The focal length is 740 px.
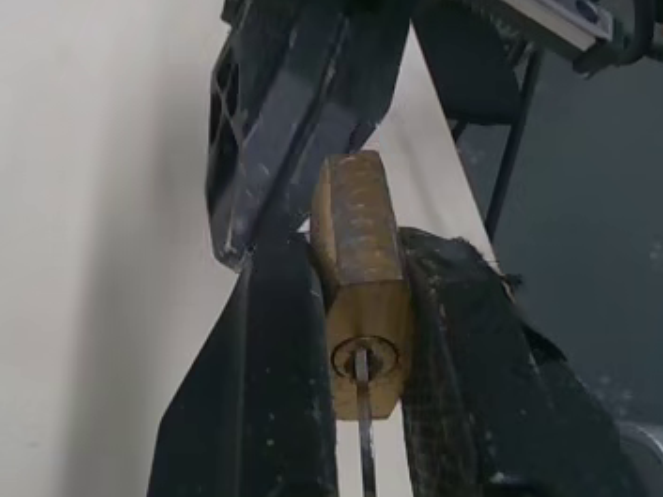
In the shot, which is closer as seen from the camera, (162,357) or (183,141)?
(162,357)

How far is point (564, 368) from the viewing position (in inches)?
2.78

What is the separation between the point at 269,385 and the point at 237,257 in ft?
0.16

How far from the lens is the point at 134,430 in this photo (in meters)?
0.22

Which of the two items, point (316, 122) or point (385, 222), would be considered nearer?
point (385, 222)

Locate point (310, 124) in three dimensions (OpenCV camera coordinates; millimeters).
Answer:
(-3, -20, 118)

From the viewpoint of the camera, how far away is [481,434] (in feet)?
0.21

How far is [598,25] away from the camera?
0.501 ft

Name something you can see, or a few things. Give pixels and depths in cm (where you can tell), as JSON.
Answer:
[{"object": "key", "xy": [363, 443]}, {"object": "brass padlock", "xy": [363, 280], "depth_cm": 8.4}]

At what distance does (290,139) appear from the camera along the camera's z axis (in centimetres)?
11.6

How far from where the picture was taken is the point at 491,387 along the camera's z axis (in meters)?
0.07

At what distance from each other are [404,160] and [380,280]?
27.9 centimetres

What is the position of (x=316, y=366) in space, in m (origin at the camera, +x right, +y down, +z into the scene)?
(-0.001, 0.011, 0.070)

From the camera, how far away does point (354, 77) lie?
0.418ft

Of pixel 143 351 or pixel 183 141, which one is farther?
pixel 183 141

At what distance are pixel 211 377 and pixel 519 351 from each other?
2.9 centimetres

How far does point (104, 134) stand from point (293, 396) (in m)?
0.28

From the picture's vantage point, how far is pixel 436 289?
8.0cm
